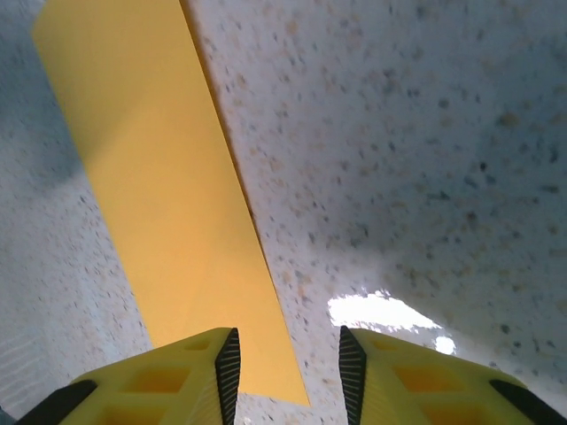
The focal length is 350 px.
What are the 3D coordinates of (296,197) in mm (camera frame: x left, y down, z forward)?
(-4, -6, 114)

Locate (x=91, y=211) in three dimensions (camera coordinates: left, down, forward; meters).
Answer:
(0.112, -0.003, 0.199)

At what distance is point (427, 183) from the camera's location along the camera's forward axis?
3.53 inches

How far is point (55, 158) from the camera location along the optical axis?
20.8cm

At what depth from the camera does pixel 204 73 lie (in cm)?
12.3

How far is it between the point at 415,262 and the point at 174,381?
6.8 cm

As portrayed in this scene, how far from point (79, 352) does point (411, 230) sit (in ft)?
0.95

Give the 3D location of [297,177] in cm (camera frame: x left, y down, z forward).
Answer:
(-0.4, -1.2, 11.2)

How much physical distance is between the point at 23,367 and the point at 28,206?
0.26m

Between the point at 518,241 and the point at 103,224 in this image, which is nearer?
the point at 518,241

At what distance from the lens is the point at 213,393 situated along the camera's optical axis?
0.223ft

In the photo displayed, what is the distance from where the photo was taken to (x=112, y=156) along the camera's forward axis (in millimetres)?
171

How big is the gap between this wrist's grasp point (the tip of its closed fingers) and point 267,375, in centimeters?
6.5

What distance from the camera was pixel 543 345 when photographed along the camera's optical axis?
8.4cm

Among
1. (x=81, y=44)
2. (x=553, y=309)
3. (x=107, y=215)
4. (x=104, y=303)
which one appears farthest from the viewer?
(x=104, y=303)

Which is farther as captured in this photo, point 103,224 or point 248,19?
point 103,224

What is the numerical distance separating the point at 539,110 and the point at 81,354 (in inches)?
12.74

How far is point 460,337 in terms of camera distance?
9.5 centimetres

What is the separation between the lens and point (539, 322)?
8.3 cm

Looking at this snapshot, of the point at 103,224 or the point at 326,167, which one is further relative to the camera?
the point at 103,224

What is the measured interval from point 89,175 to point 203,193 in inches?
3.56

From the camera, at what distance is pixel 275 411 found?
15.1cm

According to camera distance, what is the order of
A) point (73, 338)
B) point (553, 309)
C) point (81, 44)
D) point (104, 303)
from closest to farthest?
point (553, 309) < point (81, 44) < point (104, 303) < point (73, 338)

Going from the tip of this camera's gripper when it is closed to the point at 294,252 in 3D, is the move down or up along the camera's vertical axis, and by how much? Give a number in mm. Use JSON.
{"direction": "up", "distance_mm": 22}

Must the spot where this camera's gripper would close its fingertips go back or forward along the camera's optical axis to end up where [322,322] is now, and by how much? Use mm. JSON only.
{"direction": "forward", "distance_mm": 29}

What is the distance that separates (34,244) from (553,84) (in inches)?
12.80

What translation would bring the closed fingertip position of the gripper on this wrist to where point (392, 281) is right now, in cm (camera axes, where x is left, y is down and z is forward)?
(-3.1, -1.5, 1.0)
